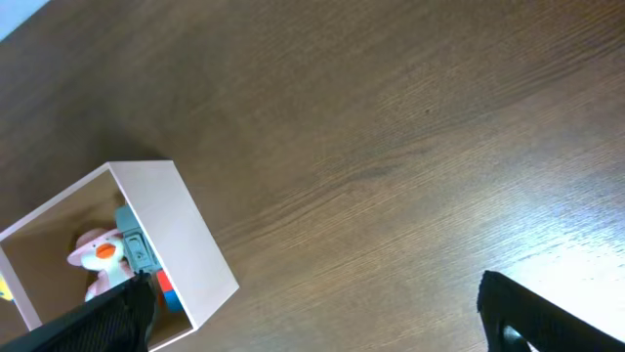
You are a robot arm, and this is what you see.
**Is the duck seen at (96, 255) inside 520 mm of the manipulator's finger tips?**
Yes.

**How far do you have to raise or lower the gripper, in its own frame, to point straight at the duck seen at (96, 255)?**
Down: 177 mm.

